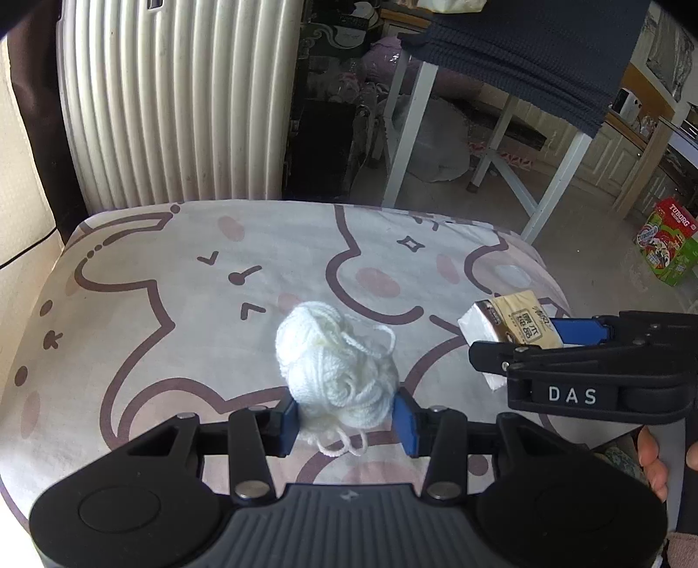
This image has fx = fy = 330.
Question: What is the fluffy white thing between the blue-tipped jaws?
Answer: a ball of yarn

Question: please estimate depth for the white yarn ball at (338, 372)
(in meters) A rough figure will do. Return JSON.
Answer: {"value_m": 0.13}

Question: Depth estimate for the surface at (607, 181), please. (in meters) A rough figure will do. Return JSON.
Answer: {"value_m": 1.33}

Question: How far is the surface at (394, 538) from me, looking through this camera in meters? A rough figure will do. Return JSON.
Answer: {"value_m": 0.05}

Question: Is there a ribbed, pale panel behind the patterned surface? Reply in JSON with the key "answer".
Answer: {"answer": "yes"}

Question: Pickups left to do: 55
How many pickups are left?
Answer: 55 pickups

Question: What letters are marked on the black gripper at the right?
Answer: DAS

